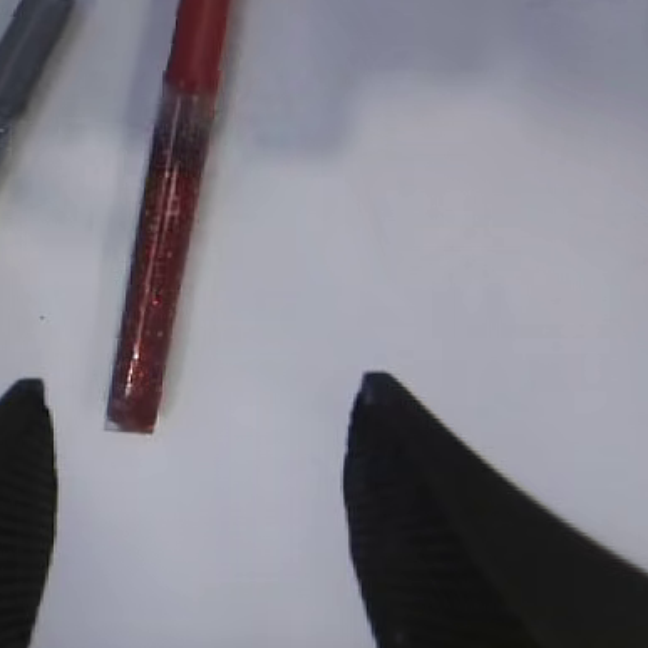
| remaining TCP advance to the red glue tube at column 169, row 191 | 9.2cm |
